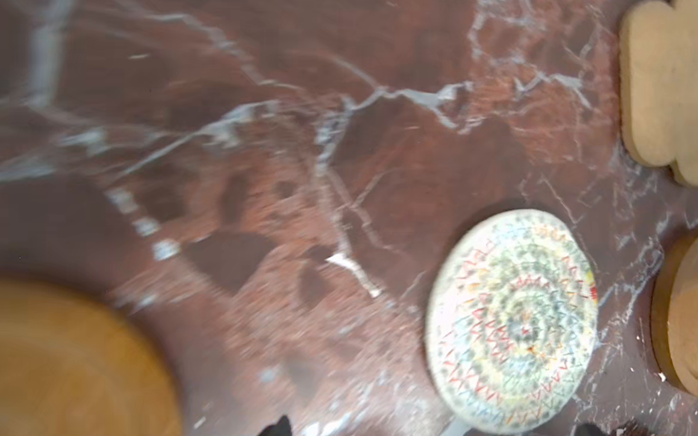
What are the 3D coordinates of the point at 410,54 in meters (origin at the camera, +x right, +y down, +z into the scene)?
(0.029, -0.068, 0.178)

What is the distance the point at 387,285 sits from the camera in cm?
18.0

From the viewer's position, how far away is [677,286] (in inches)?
8.42

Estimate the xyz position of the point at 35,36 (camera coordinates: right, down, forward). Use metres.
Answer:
(-0.095, -0.053, 0.150)

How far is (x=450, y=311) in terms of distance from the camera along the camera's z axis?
181mm

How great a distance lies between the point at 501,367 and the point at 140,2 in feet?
0.667

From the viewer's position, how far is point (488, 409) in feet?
0.620

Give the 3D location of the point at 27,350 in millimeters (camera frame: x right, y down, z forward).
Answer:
(-93, 37, 145)

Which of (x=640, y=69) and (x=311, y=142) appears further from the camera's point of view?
(x=640, y=69)

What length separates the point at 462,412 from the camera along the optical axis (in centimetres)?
18.4

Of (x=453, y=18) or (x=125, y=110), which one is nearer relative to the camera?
(x=125, y=110)

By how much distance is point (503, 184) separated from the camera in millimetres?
193

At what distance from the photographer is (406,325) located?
0.601 feet

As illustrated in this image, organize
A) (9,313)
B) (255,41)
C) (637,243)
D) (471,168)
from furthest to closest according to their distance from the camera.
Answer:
(637,243)
(471,168)
(255,41)
(9,313)

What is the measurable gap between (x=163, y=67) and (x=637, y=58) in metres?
0.234

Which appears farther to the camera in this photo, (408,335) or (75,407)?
(408,335)

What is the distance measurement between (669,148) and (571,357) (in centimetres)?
13.4

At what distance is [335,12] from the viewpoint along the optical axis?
0.170 meters

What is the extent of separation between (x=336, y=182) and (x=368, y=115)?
3.0cm

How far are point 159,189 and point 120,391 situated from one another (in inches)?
2.48

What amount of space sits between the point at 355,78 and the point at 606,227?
0.163 metres

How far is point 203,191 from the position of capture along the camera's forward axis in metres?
0.162

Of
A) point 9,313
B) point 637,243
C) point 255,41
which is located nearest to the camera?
point 9,313
